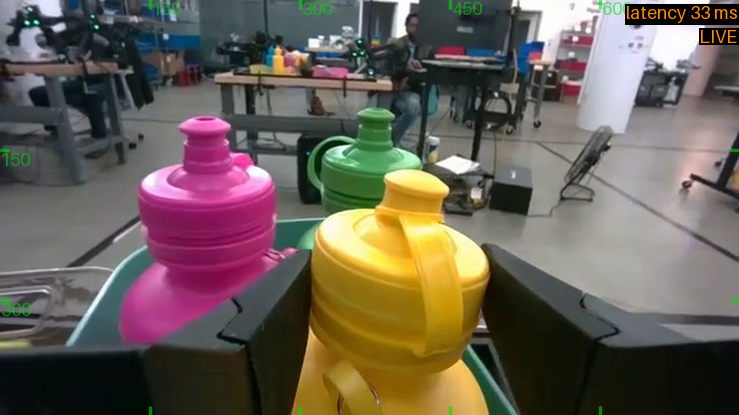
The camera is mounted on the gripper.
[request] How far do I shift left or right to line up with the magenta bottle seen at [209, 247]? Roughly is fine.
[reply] left 7 cm
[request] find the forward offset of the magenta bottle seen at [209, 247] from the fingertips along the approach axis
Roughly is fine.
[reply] 2 cm
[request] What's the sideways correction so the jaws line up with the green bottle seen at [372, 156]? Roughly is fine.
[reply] left 1 cm
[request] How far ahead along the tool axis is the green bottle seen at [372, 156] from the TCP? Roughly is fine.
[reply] 8 cm
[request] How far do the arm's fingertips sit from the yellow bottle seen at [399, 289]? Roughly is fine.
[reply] 3 cm
